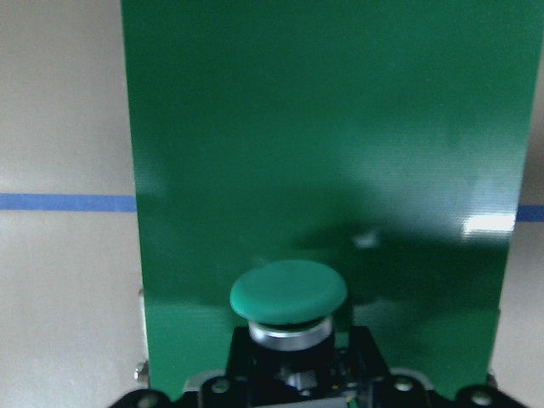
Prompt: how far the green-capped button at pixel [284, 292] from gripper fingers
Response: Distance from the claw tips to the green-capped button at pixel [284, 292] is estimated at 32 mm.

